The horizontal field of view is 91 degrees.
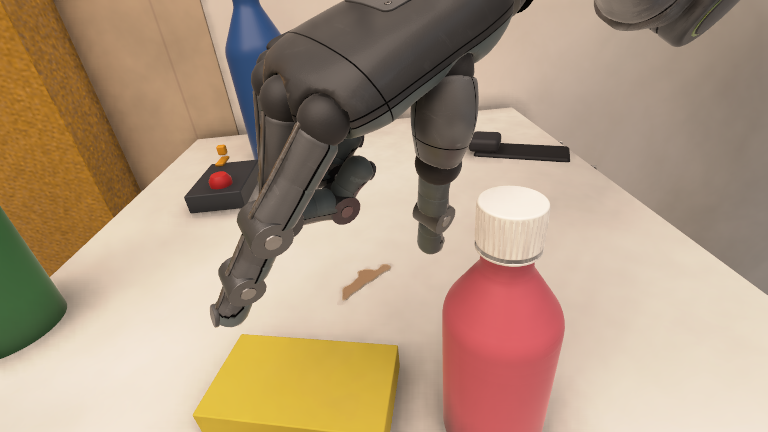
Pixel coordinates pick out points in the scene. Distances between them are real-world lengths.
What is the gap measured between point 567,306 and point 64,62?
949mm

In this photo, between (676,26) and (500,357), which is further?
(676,26)

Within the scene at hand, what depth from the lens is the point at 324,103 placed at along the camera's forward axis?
13.8 centimetres

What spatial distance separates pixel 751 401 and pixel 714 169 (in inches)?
39.83

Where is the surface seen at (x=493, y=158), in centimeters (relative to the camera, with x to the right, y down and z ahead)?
(18.1, -9.5, 62.9)

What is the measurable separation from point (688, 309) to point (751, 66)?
2.977ft

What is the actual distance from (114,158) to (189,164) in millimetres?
258

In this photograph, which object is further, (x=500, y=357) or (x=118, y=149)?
(x=118, y=149)

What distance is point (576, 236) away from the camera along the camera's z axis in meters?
0.42

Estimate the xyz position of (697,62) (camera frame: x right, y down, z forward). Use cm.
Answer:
(71.0, -34.8, 86.0)

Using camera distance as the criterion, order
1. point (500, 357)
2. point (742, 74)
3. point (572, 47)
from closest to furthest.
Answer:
point (500, 357) < point (572, 47) < point (742, 74)

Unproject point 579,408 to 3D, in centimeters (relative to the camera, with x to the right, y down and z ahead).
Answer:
(13.3, 13.1, 25.8)

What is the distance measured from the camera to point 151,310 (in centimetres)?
37.9

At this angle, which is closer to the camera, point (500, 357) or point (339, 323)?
point (500, 357)

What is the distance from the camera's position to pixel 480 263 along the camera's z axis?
0.19 meters

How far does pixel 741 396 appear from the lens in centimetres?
25.6

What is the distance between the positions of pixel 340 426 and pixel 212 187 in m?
0.42

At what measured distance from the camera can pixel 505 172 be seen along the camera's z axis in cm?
58.0

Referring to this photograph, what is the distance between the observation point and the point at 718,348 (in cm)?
28.8

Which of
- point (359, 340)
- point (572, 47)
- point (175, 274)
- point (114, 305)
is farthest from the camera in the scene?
point (572, 47)

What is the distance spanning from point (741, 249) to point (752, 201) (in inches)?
6.90

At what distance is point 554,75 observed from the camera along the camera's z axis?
85.4 cm

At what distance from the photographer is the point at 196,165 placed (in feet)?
2.35
